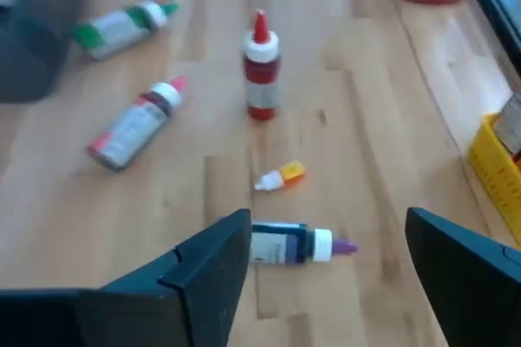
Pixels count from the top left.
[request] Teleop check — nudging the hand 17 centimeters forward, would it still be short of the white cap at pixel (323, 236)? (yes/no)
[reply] No
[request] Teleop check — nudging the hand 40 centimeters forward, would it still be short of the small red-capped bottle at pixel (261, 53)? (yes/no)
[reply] No
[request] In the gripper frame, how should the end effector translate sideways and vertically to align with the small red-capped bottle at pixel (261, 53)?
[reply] You'd move 4.8 centimeters to the left and 5.5 centimeters up.
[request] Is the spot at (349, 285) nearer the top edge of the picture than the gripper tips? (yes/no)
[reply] No.
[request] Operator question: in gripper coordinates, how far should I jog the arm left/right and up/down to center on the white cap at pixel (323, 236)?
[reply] To center the white cap at pixel (323, 236) on the tool axis, the gripper moves 0.4 centimeters to the right and 8.8 centimeters down.
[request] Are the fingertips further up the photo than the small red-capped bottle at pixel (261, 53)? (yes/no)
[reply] No.
